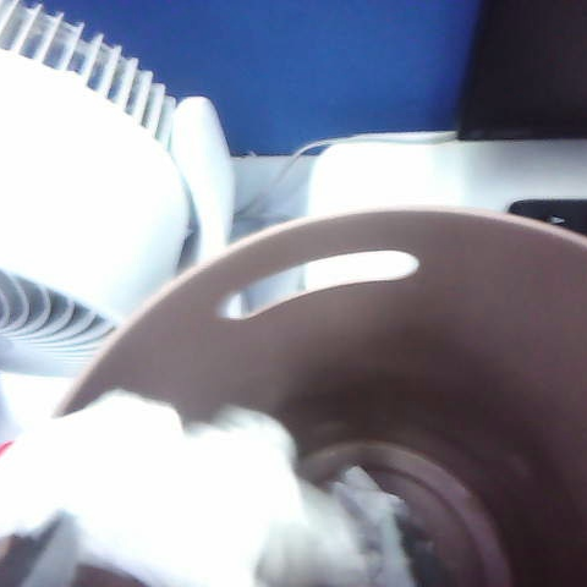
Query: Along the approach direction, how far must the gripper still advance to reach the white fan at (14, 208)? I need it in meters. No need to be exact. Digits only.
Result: 0.16
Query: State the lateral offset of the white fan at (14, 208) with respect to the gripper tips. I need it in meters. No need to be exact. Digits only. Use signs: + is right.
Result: -0.10
